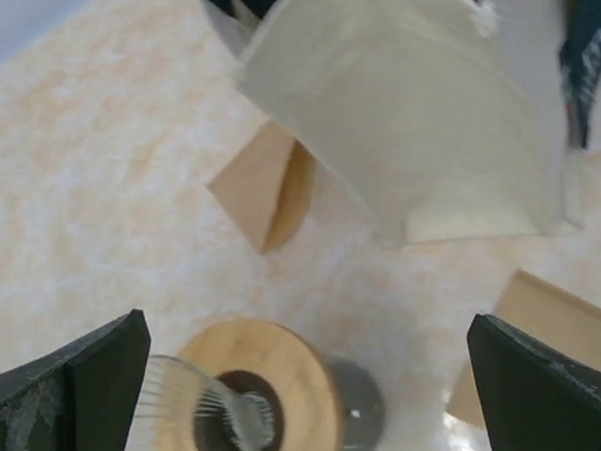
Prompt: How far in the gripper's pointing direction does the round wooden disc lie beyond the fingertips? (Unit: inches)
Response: 3.0 in

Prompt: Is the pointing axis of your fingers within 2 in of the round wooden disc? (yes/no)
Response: no

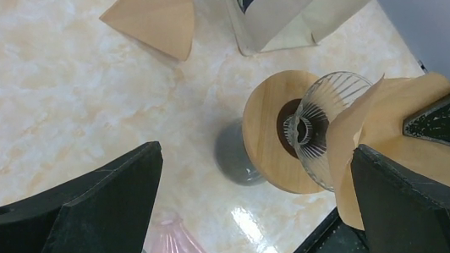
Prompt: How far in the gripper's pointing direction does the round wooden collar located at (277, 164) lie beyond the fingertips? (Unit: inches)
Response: 2.8 in

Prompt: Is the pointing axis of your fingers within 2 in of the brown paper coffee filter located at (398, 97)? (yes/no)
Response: no

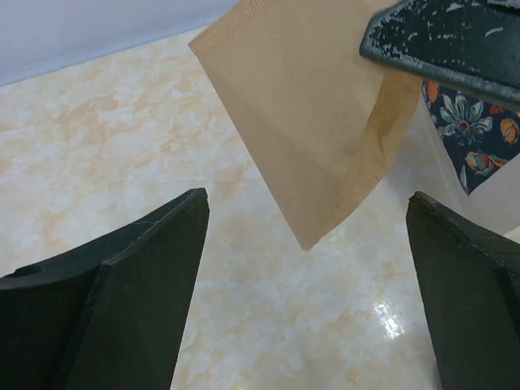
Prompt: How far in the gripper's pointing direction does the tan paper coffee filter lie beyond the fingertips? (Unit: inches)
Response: 0.7 in

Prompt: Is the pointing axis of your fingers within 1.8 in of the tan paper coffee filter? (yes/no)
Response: yes

